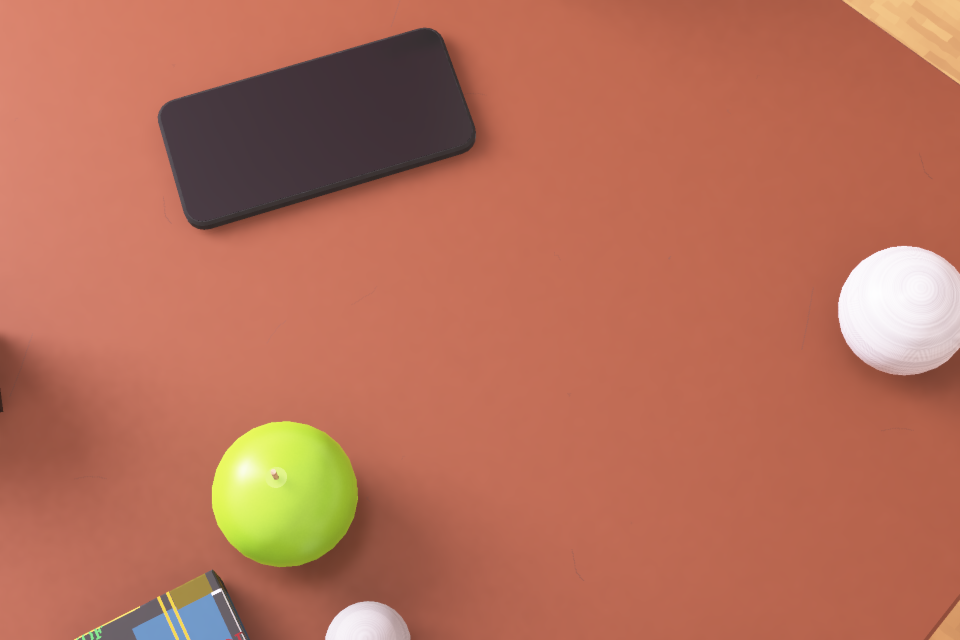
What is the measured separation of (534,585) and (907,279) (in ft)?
0.75

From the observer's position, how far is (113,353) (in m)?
0.79

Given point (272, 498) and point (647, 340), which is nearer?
point (272, 498)

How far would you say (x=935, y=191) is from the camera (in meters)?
0.81

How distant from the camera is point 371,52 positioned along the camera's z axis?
0.84 meters

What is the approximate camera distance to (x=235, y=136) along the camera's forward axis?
32.34 inches

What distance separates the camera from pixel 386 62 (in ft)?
2.74

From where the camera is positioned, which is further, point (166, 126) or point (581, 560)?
point (166, 126)

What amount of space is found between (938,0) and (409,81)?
1221mm

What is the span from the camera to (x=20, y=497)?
2.508 ft

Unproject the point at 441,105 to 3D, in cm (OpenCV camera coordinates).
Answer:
(-2.0, -11.4, 82.6)

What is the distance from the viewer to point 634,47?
2.776 ft

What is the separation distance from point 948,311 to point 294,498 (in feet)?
1.04

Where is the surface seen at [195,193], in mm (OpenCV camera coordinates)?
(-148, -66, 810)

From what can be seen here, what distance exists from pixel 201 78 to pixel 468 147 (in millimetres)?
152

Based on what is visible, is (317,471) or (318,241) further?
(318,241)

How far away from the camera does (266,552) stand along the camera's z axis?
0.71m
